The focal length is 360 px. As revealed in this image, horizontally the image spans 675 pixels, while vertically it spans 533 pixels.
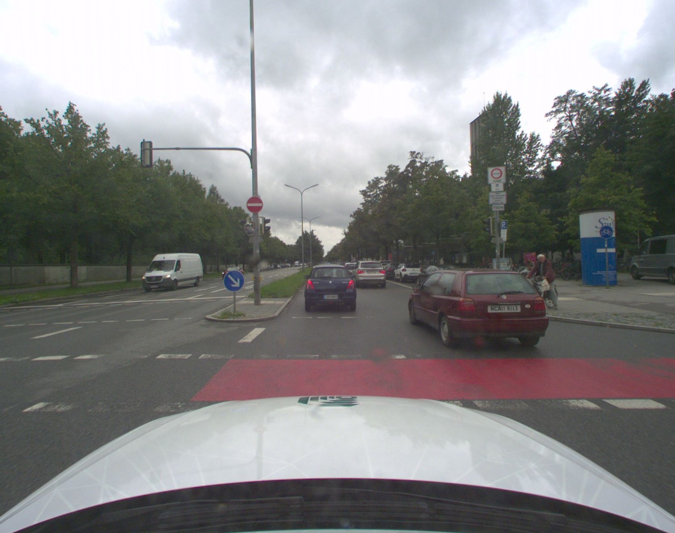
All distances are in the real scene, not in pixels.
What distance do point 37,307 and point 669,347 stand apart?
21727 millimetres

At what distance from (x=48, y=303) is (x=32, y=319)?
352 inches

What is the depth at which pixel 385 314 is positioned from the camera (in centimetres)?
1078

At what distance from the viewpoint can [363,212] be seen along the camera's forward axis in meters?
47.4

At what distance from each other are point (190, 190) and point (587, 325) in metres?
41.3

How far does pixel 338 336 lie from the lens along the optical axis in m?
7.54

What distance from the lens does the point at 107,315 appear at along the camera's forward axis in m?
11.7

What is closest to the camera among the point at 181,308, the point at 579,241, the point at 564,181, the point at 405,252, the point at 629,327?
the point at 629,327

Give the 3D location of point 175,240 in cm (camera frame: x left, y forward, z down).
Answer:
(1781, 3894, -284)

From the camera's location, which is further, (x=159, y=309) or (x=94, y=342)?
(x=159, y=309)

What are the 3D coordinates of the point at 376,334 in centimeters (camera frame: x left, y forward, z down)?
(-83, 780, 142)

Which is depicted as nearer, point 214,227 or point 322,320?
point 322,320

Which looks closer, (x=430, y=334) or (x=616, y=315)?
(x=430, y=334)

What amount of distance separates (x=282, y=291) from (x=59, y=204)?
57.2 ft

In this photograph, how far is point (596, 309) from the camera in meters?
11.5

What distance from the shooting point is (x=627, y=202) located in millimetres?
18911

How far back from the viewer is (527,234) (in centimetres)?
2742

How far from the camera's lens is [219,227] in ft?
165

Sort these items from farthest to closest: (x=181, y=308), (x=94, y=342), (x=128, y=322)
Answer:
(x=181, y=308) → (x=128, y=322) → (x=94, y=342)

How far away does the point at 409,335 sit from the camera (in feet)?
25.0

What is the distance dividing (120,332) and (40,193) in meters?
22.4

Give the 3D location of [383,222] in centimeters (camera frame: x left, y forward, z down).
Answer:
(-435, 3493, -421)

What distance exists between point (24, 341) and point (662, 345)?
12.6 m
